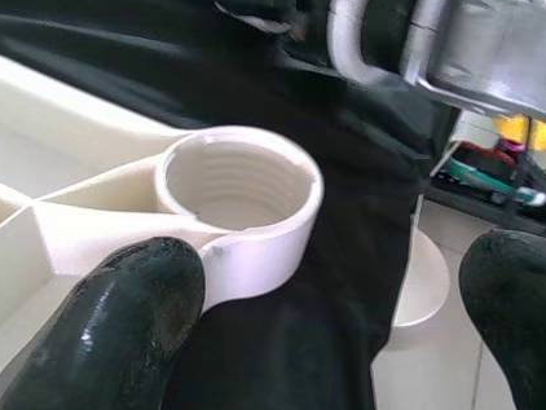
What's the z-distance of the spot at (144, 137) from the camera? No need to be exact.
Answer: 19 cm from the camera.
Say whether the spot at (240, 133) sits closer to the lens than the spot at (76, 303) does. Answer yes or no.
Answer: no
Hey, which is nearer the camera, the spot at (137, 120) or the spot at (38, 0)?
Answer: Looks like the spot at (137, 120).
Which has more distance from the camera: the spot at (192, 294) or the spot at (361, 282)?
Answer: The spot at (361, 282) sits farther back.
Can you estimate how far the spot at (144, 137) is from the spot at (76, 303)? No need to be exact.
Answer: About 13 cm, straight-line.
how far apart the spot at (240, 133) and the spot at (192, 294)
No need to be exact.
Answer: That's roughly 10 cm.
